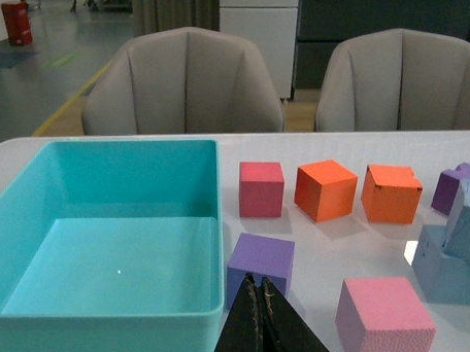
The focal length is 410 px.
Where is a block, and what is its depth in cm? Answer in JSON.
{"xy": [385, 326], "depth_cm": 32.9}
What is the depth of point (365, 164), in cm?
72.5
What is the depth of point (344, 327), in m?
0.38
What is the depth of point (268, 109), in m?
0.95
